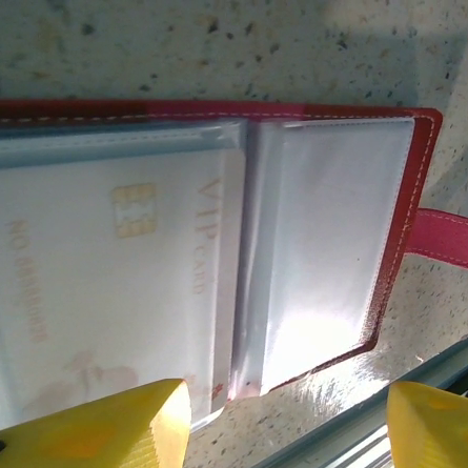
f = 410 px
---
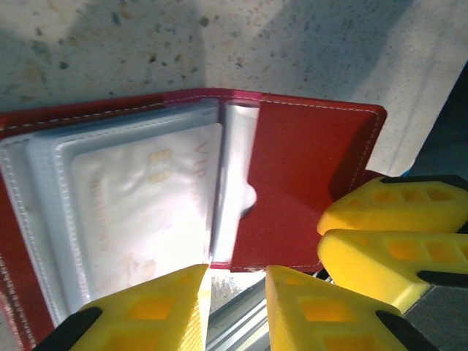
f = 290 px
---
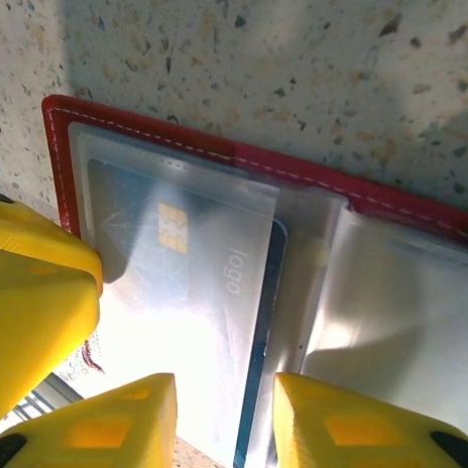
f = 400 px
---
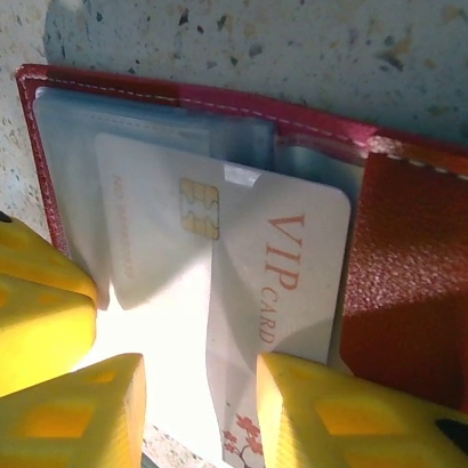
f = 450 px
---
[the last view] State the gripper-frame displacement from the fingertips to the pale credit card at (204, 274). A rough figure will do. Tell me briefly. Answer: Roughly 0 centimeters right, 2 centimeters up and 1 centimeter forward.
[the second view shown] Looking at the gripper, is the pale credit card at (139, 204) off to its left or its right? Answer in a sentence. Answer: The answer is left.
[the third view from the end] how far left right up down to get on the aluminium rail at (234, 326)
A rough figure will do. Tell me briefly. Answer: Approximately 0 centimeters left and 16 centimeters down.
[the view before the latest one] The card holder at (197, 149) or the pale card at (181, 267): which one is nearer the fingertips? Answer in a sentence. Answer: The pale card is the nearer one.
